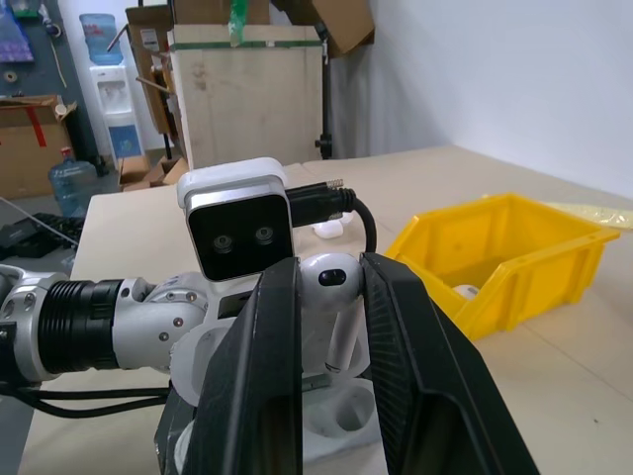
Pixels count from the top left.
[INFO] the surface at 599,375 depth from viewpoint: 12.1 inches
[INFO] the white earbud at 332,281 camera depth: 3.8 inches
[INFO] real distance the white earbud at 332,281 to the surface at 546,172: 32.2 inches
